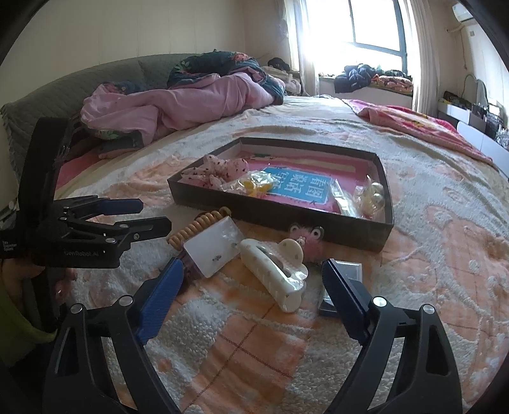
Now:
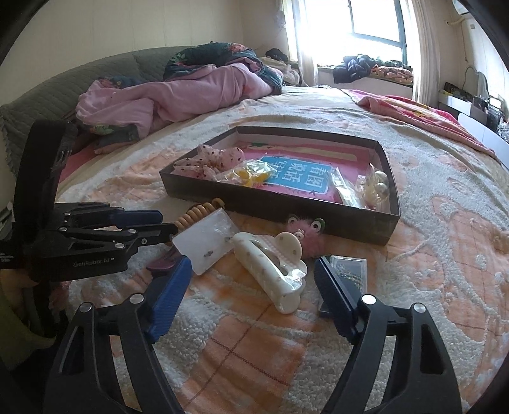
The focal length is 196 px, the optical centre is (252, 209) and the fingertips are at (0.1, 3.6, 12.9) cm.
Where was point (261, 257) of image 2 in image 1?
[266, 261]
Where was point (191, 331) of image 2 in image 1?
[201, 328]
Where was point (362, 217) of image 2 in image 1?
[359, 226]
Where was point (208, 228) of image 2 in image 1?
[216, 234]
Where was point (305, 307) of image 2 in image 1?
[305, 306]
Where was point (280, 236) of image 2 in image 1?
[283, 243]
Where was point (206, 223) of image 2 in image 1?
[215, 230]
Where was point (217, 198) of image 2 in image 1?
[224, 207]
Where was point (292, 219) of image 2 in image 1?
[294, 227]
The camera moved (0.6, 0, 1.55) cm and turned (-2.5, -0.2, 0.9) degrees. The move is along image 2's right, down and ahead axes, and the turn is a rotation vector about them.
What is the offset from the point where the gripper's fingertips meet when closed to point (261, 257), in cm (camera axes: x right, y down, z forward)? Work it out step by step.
Same point in image 1: (266, 261)
Lens distortion: small
Corrected for the turn = (266, 261) rotated by (2.5, 0.2, -0.9) degrees = (267, 252)
Parallax in x = 267 − 261 = 6 px, too small to triangulate
Estimated depth ≈ 13.7 cm
Right of the camera = (x − centre x) × depth ÷ focal length = (261 − 252) × 13.7 ÷ 196 = 0.6 cm
Down from the camera = (y − centre y) × depth ÷ focal length = (257 − 209) × 13.7 ÷ 196 = 3.4 cm
From the fingertips = (right, down, depth) − fingertips = (0.6, 3.4, 13.7) − (0.1, 3.6, 12.9) = (0.5, -0.2, 0.8) cm
Would the fingertips close on that exact spot? maybe
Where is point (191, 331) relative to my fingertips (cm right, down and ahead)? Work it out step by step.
Same point in image 1: (201, 328)
Lens distortion: too large to triangulate
Estimated depth ≈ 11.7 cm
Right of the camera ≈ -4.4 cm
Down from the camera ≈ 8.8 cm
From the fingertips = (right, down, depth) − fingertips = (-4.4, 8.8, 11.7) − (0.1, 3.6, 12.9) = (-4.5, 5.2, -1.2) cm
Would the fingertips close on that exact spot? no
